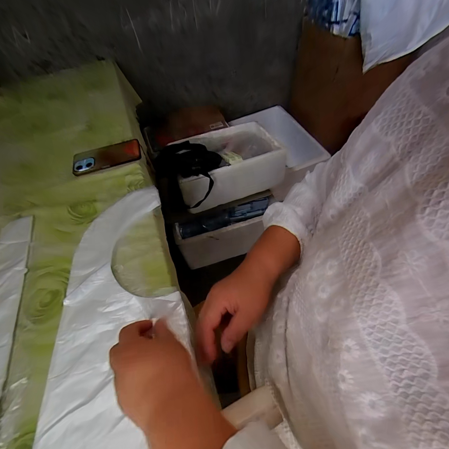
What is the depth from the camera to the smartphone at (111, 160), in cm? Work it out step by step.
Edges: (72, 166), (140, 148)
Real span across the line of sight ≈ 17.3 cm
Span in the image = √((140 - 72)² + (166 - 148)²) = 70 px
Focal length ≈ 220 px
Distance = focal length × real span / span in the image = 220 × 17.3 / 70 = 54.4 cm
